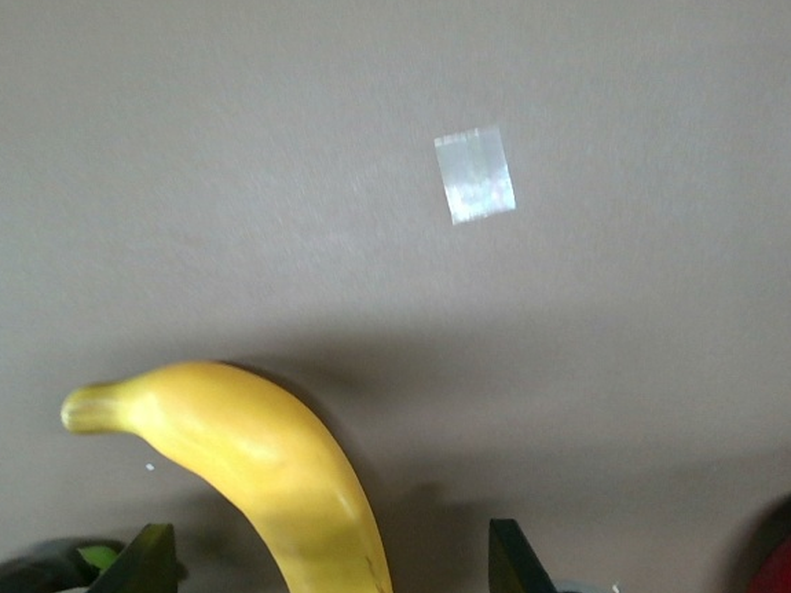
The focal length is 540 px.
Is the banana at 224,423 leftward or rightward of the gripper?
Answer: I'm going with left.
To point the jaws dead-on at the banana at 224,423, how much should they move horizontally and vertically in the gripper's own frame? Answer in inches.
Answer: Shift 1.4 inches to the left and 1.3 inches up.
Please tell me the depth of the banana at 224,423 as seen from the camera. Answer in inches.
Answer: It's about 6.6 inches away.
